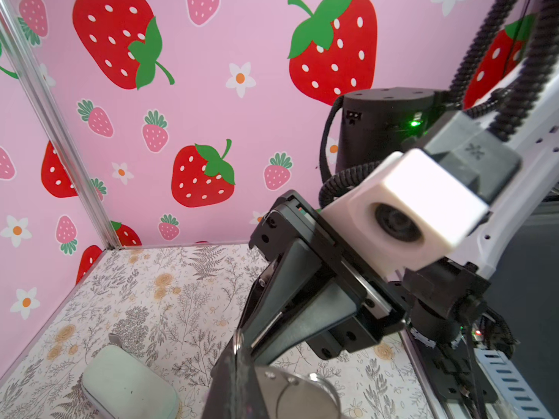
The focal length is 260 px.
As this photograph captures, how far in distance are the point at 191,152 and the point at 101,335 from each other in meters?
0.428

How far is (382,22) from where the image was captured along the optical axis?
1.655 feet

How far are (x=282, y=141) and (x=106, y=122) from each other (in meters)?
0.432

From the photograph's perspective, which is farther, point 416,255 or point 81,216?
point 81,216

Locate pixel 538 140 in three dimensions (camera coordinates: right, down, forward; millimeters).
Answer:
(255, -64, 310)

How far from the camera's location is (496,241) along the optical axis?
0.367 meters

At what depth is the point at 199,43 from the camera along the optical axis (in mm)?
504

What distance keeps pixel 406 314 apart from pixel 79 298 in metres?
0.689

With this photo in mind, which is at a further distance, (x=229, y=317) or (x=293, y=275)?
(x=229, y=317)

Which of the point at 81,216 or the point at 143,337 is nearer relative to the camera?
the point at 143,337

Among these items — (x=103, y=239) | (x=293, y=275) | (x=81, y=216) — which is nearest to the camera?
(x=293, y=275)

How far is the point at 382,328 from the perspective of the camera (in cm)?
16.5

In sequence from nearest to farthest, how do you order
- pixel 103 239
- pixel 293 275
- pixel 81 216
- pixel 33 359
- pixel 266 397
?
pixel 266 397
pixel 293 275
pixel 33 359
pixel 81 216
pixel 103 239

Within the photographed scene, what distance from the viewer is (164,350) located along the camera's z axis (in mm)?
436

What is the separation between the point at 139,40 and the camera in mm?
496

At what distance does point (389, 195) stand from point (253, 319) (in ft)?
0.274

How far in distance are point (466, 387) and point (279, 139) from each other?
1.653 feet

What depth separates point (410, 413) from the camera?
0.370 m

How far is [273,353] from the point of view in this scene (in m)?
0.126

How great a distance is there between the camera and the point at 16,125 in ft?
1.564

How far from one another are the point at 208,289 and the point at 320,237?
0.459 meters

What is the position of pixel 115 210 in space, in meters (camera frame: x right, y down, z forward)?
(-0.496, 0.002, 0.695)

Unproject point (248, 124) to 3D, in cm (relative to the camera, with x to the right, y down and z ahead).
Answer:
(-7.6, -18.1, 58.5)
